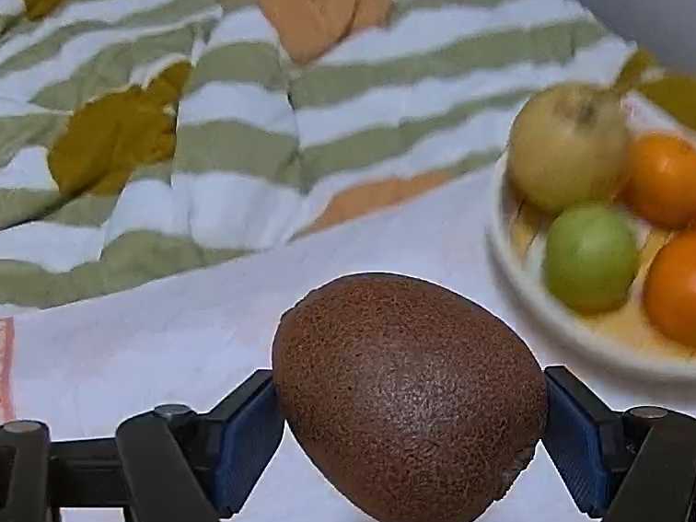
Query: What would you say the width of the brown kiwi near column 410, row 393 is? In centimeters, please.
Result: Approximately 6.0 centimeters.
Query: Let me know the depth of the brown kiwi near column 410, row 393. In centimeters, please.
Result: The depth is 12.9 centimeters.
